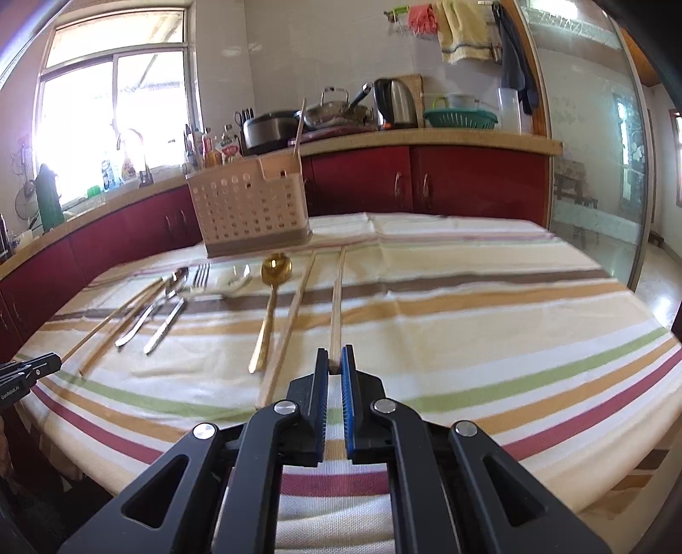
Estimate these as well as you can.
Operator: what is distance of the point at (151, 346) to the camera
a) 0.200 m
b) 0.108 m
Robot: a)
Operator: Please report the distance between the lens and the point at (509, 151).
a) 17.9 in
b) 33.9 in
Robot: a)
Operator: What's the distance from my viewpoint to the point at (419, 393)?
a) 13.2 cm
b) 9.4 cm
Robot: a)
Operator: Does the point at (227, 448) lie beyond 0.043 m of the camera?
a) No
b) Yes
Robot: b)
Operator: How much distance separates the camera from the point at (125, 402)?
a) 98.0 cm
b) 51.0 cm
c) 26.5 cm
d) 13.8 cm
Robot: d)
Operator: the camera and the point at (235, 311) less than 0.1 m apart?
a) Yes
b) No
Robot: b)
